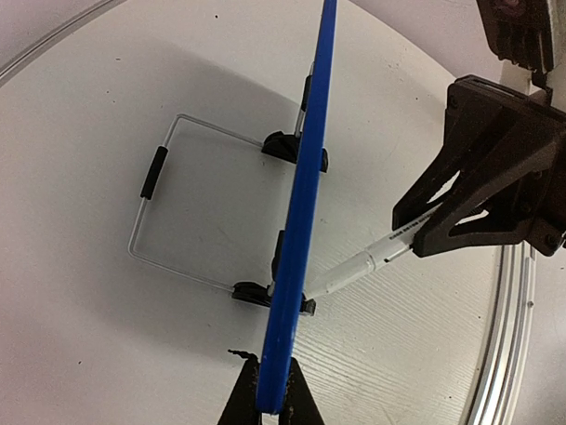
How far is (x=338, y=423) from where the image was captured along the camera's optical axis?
25.3 centimetres

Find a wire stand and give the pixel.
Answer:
[156,172]

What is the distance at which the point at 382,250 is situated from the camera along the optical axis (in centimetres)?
12.2

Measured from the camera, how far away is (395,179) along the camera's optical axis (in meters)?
0.39

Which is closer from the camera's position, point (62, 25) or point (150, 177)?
point (150, 177)

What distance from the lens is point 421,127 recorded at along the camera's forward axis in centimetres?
45.9

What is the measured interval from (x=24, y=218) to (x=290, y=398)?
293mm

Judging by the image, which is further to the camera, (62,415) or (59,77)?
(59,77)

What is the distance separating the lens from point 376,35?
53.8cm

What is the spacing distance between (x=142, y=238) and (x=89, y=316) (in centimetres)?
8.5

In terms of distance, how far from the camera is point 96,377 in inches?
8.04

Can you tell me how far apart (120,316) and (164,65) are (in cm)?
29.2

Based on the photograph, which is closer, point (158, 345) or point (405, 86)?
point (158, 345)

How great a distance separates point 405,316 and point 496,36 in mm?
292

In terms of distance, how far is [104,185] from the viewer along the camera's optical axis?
0.27 metres

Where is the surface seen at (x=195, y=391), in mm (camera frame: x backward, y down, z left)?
(-229, 149, 72)

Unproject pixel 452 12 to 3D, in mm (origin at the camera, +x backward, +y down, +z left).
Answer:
(-500, -411, -354)

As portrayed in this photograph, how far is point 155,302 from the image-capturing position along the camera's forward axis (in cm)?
24.6
